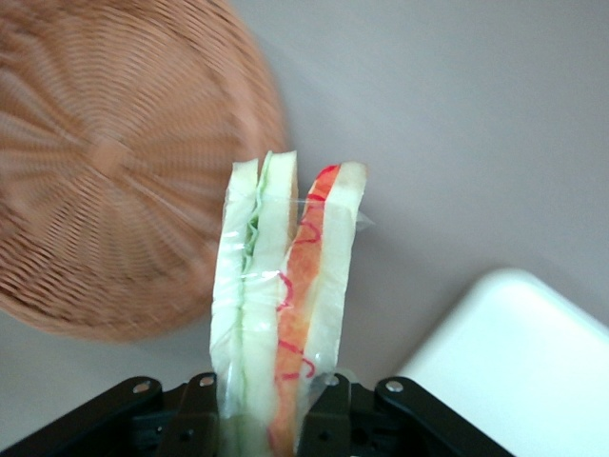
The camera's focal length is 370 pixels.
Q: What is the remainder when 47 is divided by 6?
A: The remainder is five.
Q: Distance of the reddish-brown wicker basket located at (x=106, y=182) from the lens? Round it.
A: 12 inches.
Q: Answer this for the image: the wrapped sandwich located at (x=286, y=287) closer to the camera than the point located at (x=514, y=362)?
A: Yep.
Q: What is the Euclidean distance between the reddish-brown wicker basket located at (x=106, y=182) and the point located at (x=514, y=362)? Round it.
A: 15 inches.
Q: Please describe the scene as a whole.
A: A black gripper at the bottom of the view holds a sandwich in clear plastic wrapping above a plain grey surface. A round woven basket lies at the upper left, and a smooth white object with a rounded corner is at the lower right. The background appears somewhat blurred.
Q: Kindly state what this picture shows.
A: The picture shows a black gripper holding a plastic-wrapped sandwich over a grey surface, with a woven basket and a white object nearby.
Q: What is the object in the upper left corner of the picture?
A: It is a round, brown woven basket.
